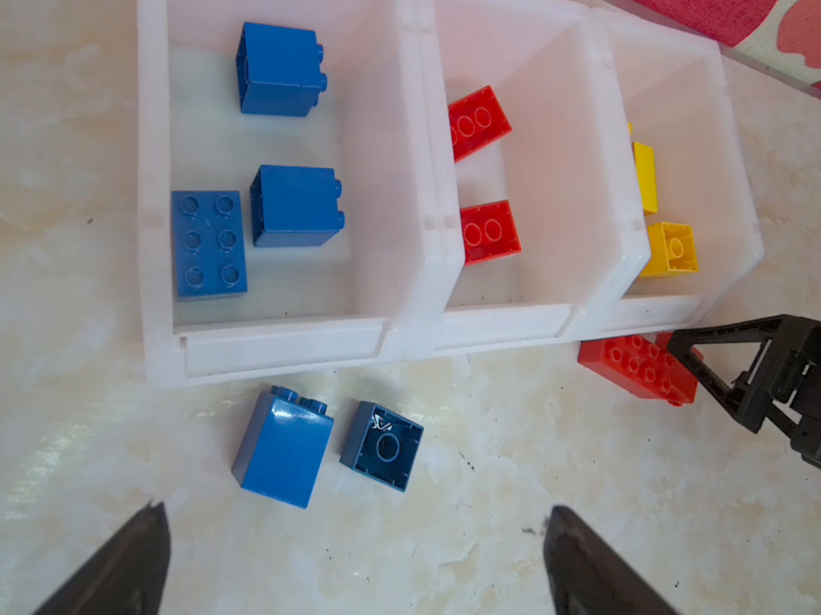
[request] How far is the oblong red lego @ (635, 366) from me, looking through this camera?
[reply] 31 cm
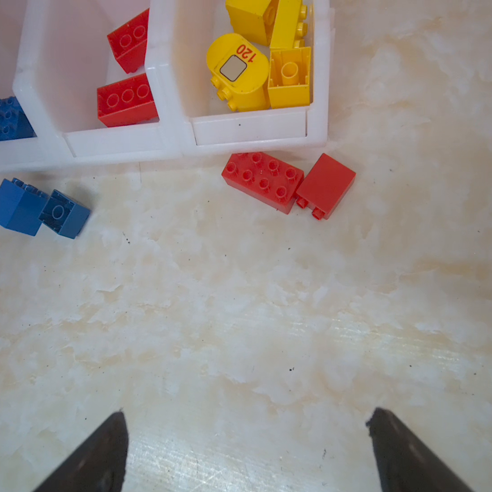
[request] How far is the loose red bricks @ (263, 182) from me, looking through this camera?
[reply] 25 cm
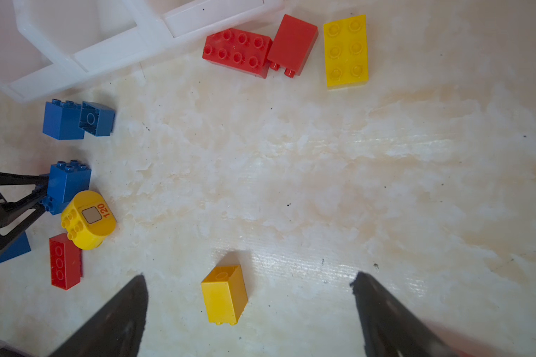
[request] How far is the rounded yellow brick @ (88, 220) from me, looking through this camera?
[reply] 29 cm
